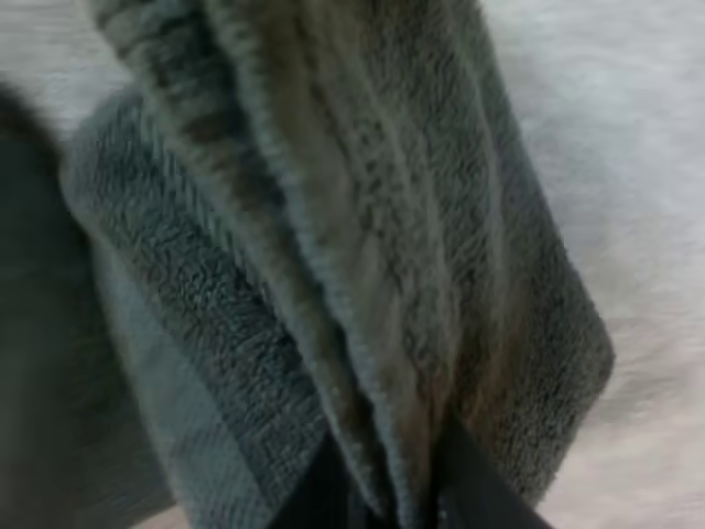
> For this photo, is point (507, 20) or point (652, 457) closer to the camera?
Point (507, 20), by the look of it.
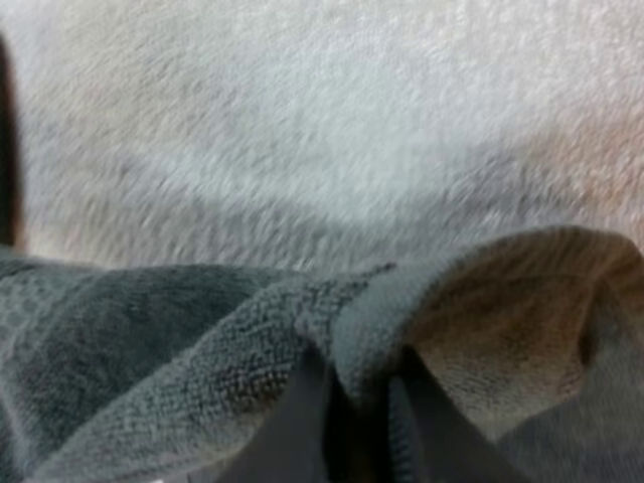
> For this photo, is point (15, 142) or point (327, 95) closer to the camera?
Point (327, 95), by the look of it.
